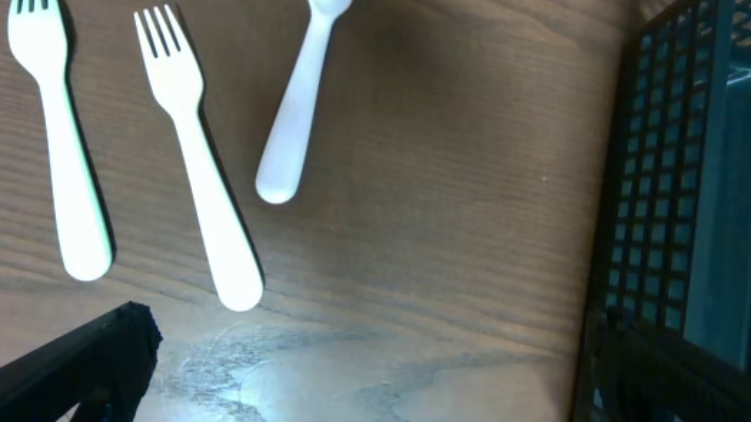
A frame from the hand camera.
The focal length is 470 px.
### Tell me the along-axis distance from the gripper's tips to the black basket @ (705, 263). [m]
0.079

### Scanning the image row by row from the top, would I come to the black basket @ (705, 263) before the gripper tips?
yes

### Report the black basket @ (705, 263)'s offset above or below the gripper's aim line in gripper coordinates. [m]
down: 0.046

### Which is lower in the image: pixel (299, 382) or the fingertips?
pixel (299, 382)

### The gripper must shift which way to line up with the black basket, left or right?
right

